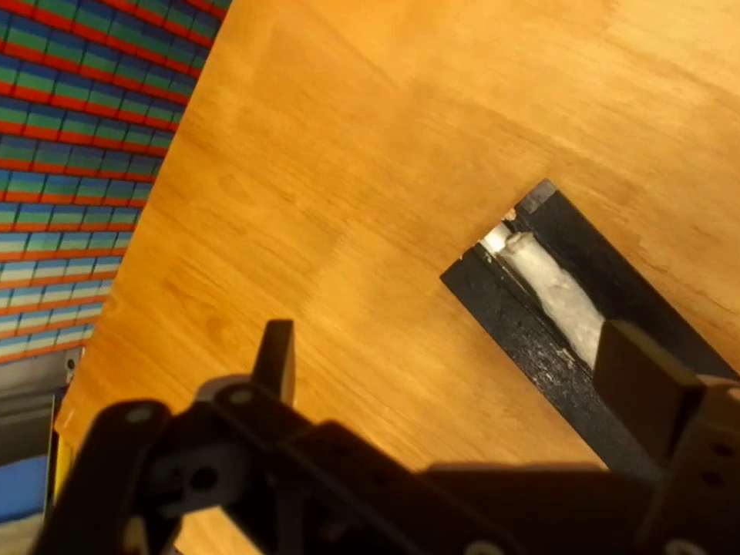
range to point (130, 449): 9.5 cm
distance camera to point (127, 393): 44.0 cm
point (127, 393) → point (471, 23) length: 36.2 cm
depth of point (396, 231): 35.1 cm
depth at point (473, 191): 33.2 cm
